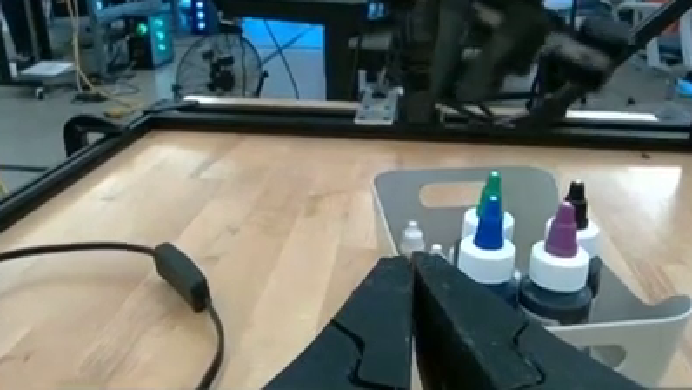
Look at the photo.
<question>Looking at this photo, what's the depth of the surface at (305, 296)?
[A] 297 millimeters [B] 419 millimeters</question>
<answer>[B] 419 millimeters</answer>
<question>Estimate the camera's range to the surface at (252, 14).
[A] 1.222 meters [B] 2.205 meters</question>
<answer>[A] 1.222 meters</answer>
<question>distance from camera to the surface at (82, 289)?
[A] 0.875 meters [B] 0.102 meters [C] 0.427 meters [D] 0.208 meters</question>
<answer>[C] 0.427 meters</answer>
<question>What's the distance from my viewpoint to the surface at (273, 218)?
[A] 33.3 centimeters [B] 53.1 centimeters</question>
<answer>[B] 53.1 centimeters</answer>
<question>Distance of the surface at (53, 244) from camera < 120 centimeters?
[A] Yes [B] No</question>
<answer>[A] Yes</answer>
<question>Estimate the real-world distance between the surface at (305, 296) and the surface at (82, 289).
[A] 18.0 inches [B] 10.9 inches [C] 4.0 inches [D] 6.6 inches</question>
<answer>[D] 6.6 inches</answer>
